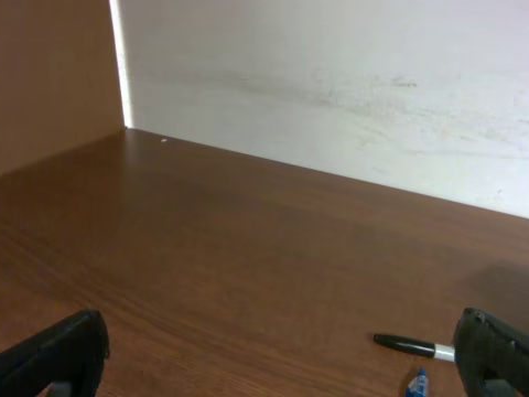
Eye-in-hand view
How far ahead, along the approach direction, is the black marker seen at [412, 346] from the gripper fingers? 15.1 centimetres
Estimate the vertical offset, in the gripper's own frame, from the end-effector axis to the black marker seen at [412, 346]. down by 17.9 centimetres
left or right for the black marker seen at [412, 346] right
